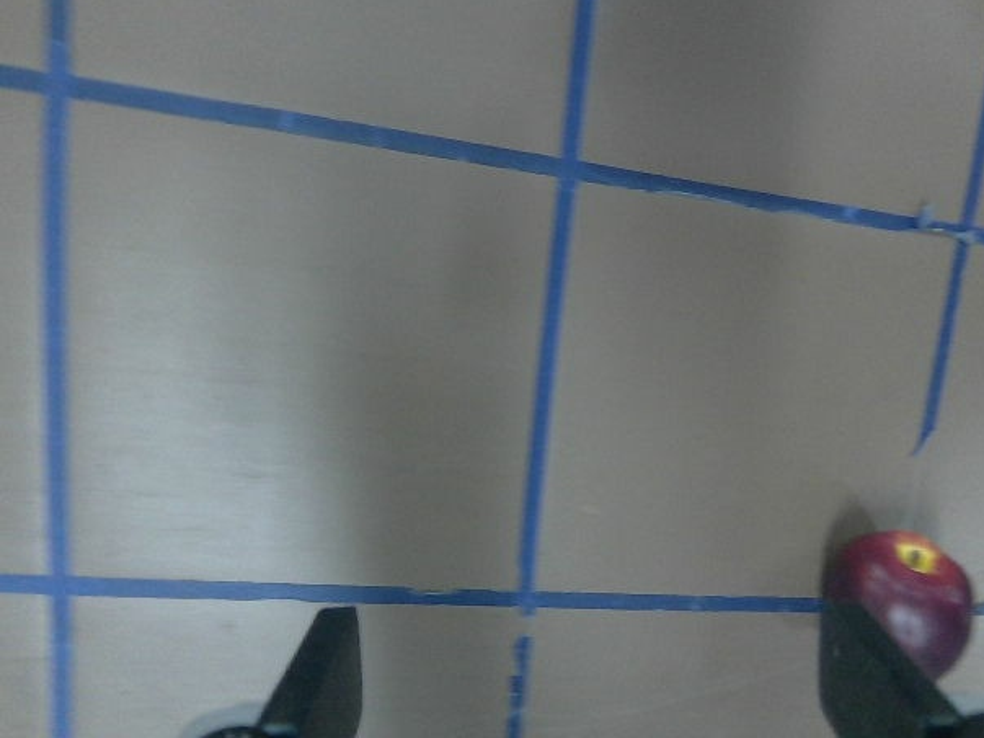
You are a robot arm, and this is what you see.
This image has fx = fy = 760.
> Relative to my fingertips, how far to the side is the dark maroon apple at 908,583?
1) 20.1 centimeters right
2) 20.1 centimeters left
1) 20.1 centimeters right
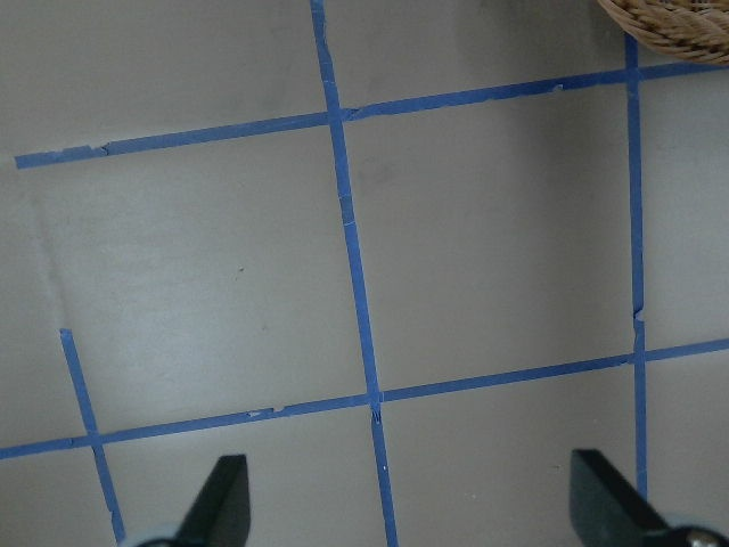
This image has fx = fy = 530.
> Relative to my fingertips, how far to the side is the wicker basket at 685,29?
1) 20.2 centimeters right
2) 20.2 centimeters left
1) 20.2 centimeters right
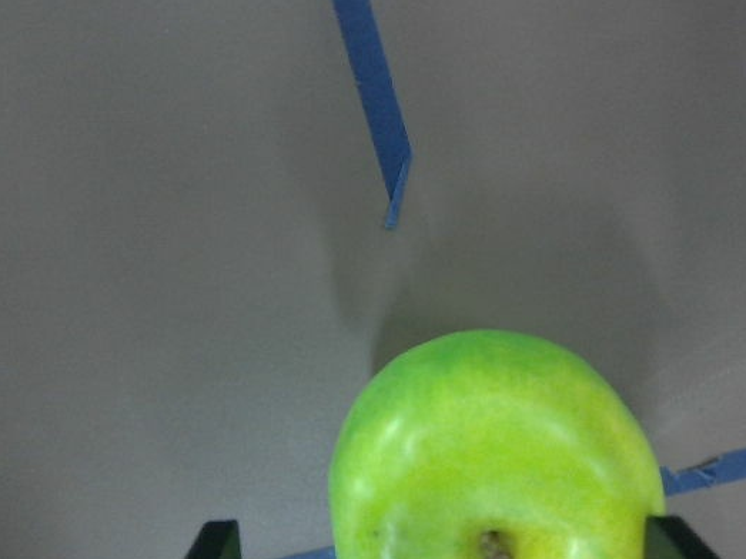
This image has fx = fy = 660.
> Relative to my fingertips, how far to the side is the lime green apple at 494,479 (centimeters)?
1.1 centimeters right.
